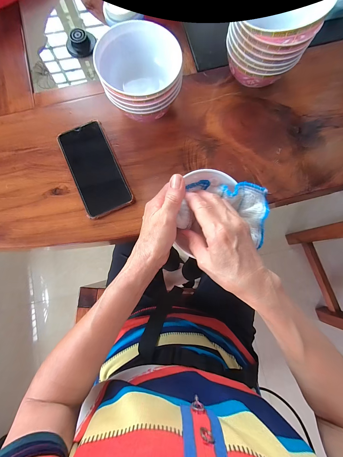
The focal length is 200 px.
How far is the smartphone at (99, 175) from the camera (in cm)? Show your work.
Opposite edges: (75, 127), (111, 212)
True size across the view: about 14.8 cm
Size in pixels = sqrt((111 - 75)^2 + (212 - 127)^2) = 92 px
Distance = focal length * true size / size in pixels = 200 * 14.8 / 92 = 32.2 cm
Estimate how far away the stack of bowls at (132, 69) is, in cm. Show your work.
Opposite edges: (137, 19), (137, 118)
True size across the view: about 15.0 cm
Size in pixels = 118 - 19 = 99 px
Distance = focal length * true size / size in pixels = 200 * 15.0 / 99 = 30.3 cm
